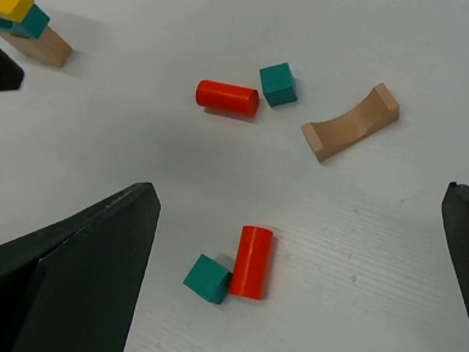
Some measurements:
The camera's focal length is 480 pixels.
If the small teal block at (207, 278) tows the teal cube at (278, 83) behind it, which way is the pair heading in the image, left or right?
left
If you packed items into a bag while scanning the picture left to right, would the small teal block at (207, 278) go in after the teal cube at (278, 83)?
no
